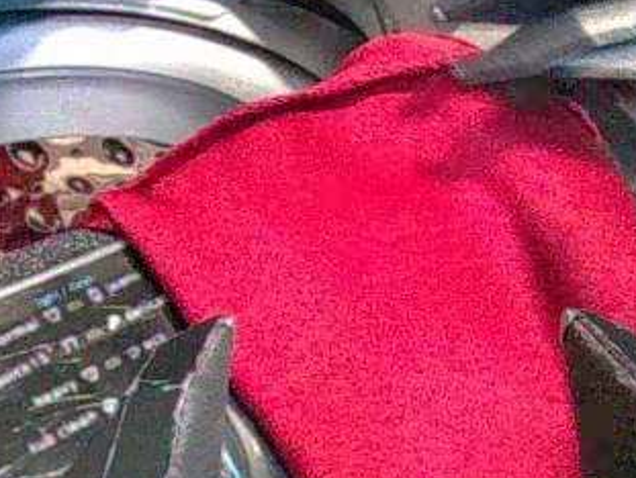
Query: Pixel column 551, row 111 is how far from the camera? No need to be exact. Spell it out.
Result: twenty-two centimetres
Query: Determine the distance from pixel column 395, row 297 to pixel column 213, row 158. No need to be exact. Spell it out.
Result: six centimetres
Query: Is pixel column 138, row 429 more in the foreground than pixel column 48, row 291?
Result: yes
